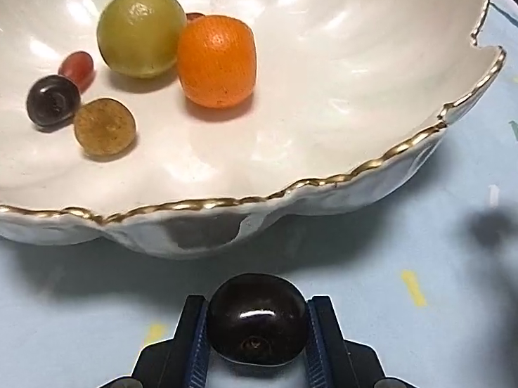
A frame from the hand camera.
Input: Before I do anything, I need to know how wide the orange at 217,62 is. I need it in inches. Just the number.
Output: 1.3
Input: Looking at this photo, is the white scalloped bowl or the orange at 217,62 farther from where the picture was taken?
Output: white scalloped bowl
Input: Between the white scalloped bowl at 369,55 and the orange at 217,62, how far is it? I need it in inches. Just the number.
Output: 3.6
